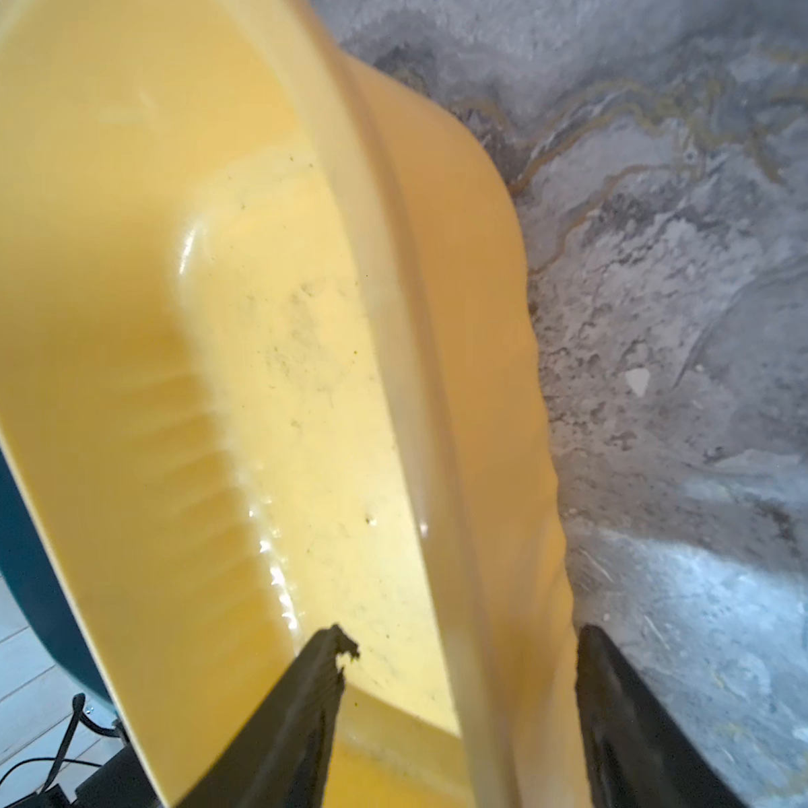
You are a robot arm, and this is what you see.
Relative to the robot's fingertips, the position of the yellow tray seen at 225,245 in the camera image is higher.
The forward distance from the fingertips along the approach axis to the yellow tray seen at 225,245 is 0.088 metres.
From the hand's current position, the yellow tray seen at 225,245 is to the left.
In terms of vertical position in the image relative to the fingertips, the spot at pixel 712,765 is further down.
